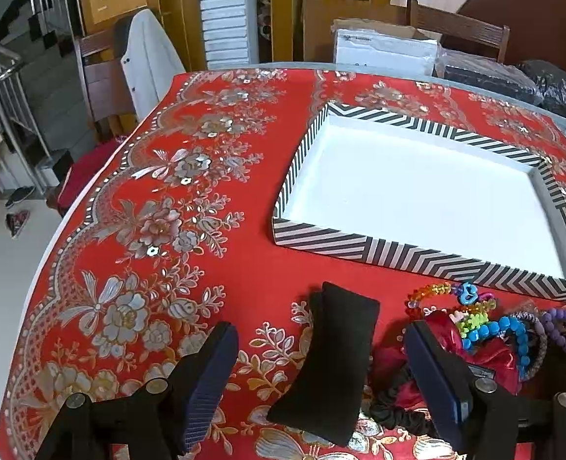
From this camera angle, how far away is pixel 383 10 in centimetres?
77.4

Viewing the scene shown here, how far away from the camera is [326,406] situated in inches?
6.17

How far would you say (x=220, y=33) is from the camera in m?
0.984

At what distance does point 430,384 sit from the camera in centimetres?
7.3

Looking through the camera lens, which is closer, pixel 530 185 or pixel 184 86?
pixel 530 185

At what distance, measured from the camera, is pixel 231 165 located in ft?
1.185

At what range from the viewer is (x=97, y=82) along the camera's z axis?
0.959 meters

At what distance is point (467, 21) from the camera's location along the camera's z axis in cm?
68.4

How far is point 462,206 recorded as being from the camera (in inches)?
11.50

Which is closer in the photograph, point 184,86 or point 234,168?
point 234,168

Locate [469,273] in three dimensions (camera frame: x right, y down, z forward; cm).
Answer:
(15.6, 3.6, 21.8)

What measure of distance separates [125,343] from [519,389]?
321 millimetres

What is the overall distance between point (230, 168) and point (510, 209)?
1.133 feet

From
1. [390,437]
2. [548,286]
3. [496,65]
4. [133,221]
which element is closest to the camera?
[390,437]

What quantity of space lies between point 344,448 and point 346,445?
1.1 centimetres

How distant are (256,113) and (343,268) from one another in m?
0.307

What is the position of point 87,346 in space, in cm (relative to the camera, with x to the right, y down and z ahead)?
(-17.9, 9.8, 21.4)
